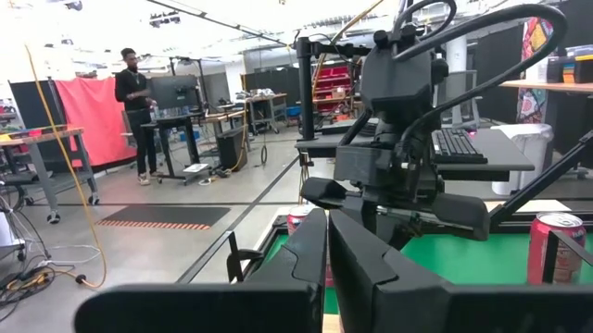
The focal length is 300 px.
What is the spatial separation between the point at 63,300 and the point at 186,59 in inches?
174.20

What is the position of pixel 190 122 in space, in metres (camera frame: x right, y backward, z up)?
(-1.553, -4.280, 0.669)

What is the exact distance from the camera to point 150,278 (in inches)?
85.30

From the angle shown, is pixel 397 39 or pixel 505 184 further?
pixel 505 184

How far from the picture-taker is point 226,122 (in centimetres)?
521.0

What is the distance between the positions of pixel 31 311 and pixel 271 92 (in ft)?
15.090

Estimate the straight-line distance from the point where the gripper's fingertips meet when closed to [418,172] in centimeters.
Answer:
20.2

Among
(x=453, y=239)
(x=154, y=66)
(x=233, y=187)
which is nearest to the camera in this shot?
(x=453, y=239)

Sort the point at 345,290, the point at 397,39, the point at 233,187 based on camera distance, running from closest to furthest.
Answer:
the point at 345,290 → the point at 397,39 → the point at 233,187

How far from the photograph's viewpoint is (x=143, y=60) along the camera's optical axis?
17.564 feet

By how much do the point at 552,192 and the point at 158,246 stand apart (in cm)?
365.4

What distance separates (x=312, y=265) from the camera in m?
0.064

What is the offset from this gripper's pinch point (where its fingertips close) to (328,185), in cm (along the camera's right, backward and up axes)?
(2.2, -22.0, 0.1)

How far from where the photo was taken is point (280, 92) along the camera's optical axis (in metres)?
5.810

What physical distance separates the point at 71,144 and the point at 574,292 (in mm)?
4770

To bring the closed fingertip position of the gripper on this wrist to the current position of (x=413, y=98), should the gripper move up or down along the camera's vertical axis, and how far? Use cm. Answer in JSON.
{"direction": "up", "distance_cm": 7.8}

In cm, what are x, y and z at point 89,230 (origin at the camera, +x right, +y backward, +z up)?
(-219.0, -310.3, -64.3)

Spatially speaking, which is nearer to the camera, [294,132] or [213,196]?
[213,196]

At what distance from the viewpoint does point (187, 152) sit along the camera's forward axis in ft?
16.886

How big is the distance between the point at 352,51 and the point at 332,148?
0.400m

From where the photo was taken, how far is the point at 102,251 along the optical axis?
261.5 cm

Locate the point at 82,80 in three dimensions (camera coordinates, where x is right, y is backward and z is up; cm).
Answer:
(-342.6, -468.5, 139.7)

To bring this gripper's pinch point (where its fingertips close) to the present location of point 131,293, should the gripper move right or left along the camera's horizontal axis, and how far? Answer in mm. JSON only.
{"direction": "left", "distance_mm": 29}

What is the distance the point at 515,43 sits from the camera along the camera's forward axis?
3.923m

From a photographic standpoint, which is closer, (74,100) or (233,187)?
(233,187)

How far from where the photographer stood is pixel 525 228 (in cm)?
64.3

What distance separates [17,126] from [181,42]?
2.775 meters
